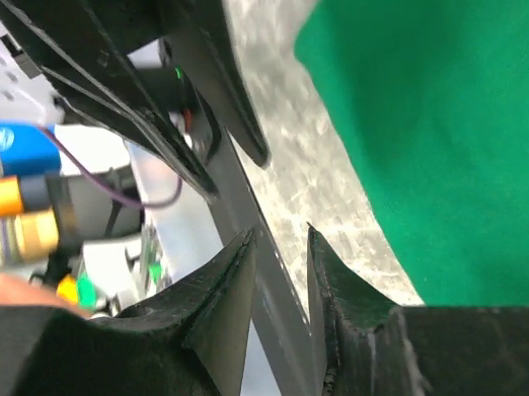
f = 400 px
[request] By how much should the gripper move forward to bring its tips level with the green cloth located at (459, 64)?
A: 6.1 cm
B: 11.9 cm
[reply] A
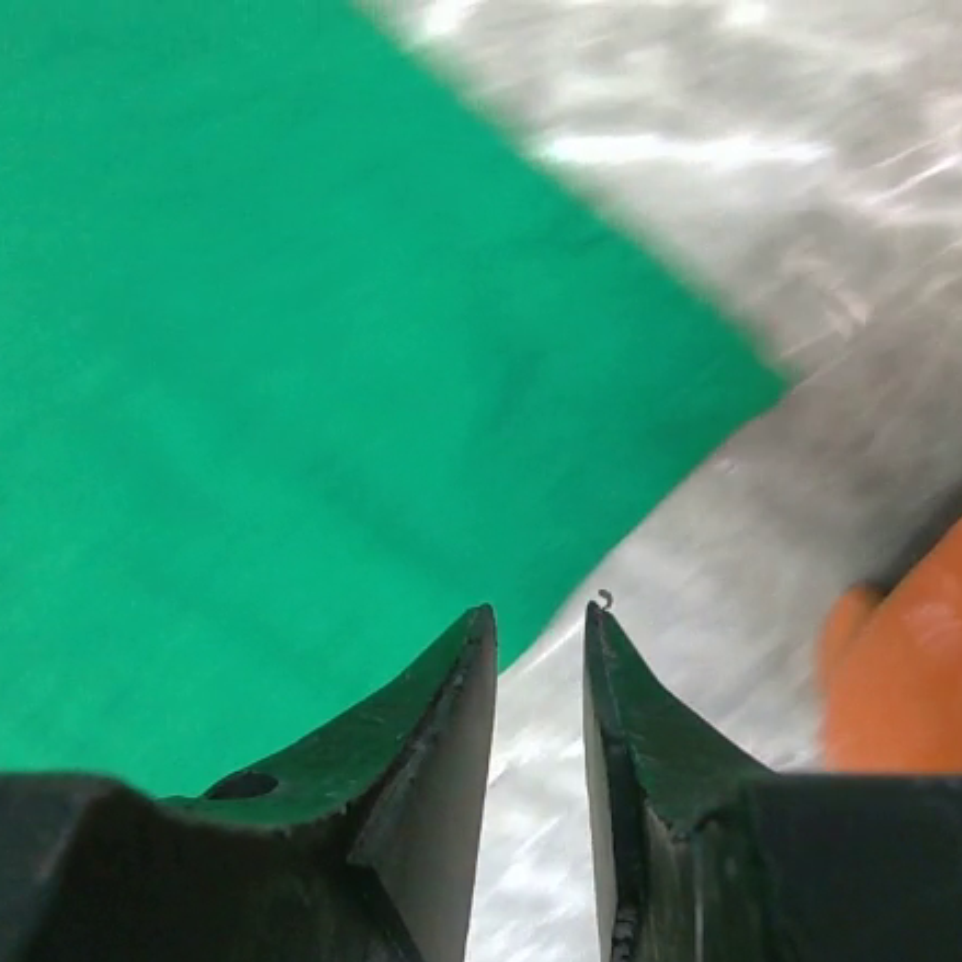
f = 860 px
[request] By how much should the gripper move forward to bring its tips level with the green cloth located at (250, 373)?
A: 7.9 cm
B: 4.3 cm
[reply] A
